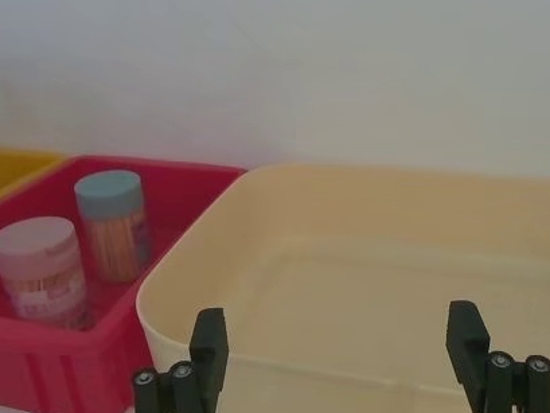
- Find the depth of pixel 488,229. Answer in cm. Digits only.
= 43.8
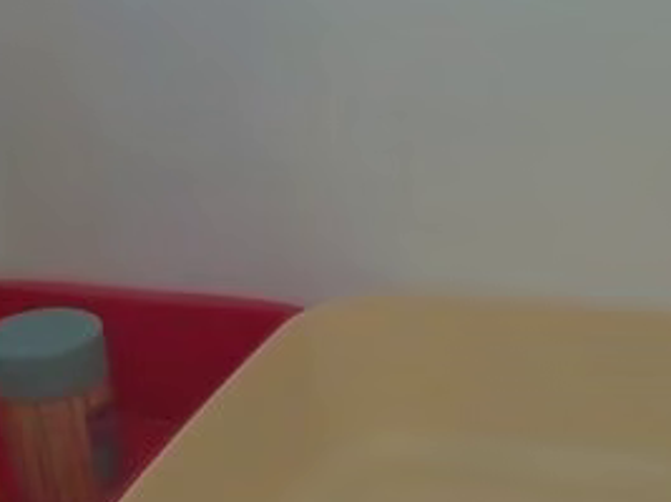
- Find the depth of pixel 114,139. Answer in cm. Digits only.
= 49.9
